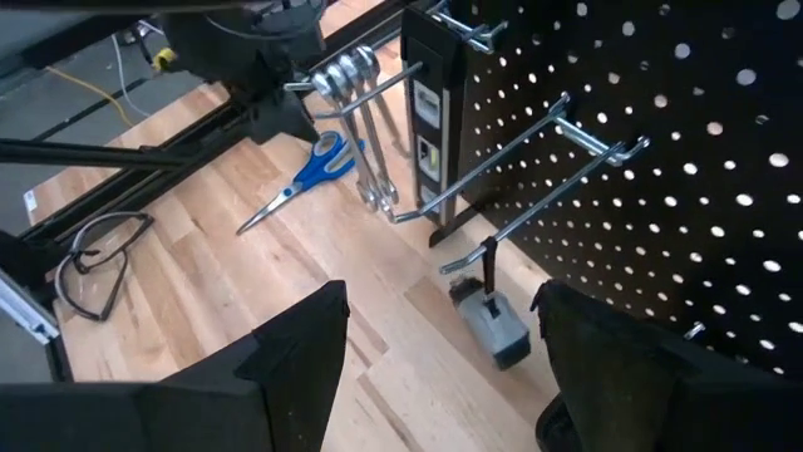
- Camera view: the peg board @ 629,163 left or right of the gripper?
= right
